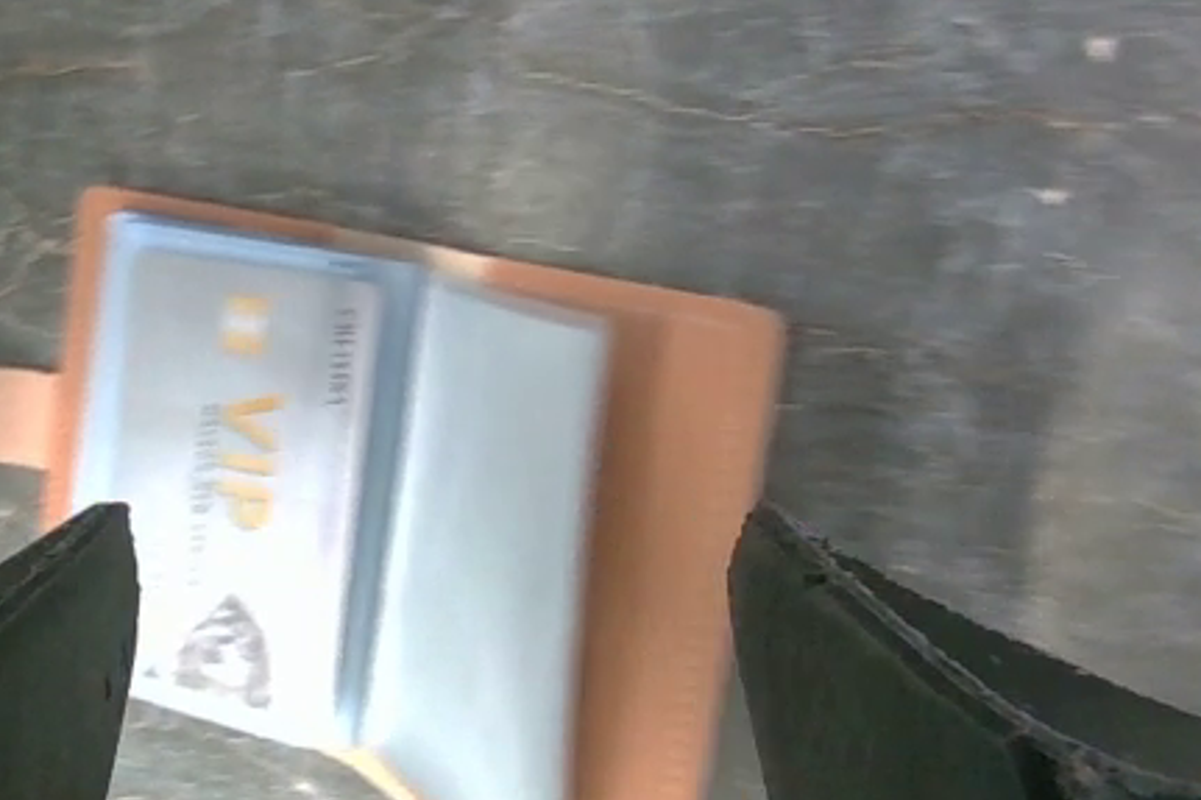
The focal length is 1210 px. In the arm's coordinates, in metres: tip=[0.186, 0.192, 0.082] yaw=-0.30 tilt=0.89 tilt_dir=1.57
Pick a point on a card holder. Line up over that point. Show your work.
Card holder: pixel (684, 394)
Where the gripper would land: (542, 480)
Gap right in the picture ≈ 0.021 m
Gap up in the picture ≈ 0.014 m
Picture right, in the arm's axes = (cos(yaw), sin(yaw)) = (cos(-0.30), sin(-0.30)) = (0.955, -0.296)
Picture up, in the arm's axes = (-sin(yaw), cos(yaw)) = (0.296, 0.955)
Move = gap right × picture right + gap up × picture up = 0.021 × (0.955, -0.296) + 0.014 × (0.296, 0.955) = (0.024, 0.007) m
Goal = tip + move = (0.186, 0.192) + (0.024, 0.007) = (0.210, 0.199) m
Distance to move = √(0.024² + 0.007²) = 0.025 m
Already lined up (within 0.02 m)? 0.025 ≥ 0.02, so no
